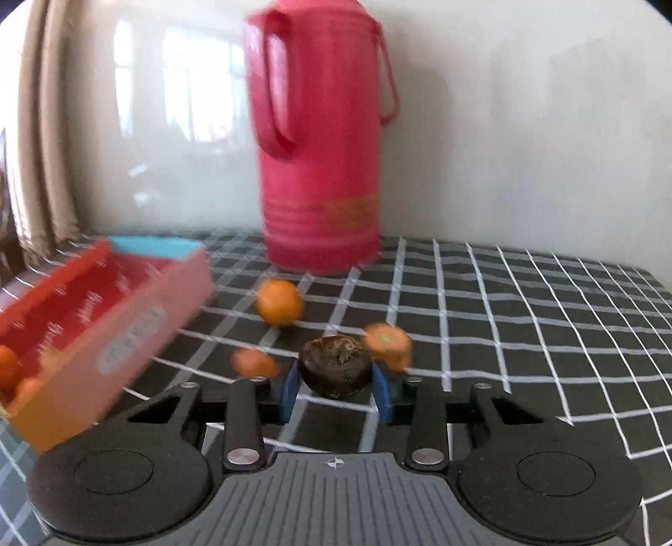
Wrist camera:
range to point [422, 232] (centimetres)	43.8
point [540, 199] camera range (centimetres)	36.9
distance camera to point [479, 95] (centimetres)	33.2
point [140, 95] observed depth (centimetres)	43.4
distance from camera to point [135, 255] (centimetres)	31.7
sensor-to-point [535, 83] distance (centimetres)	29.6
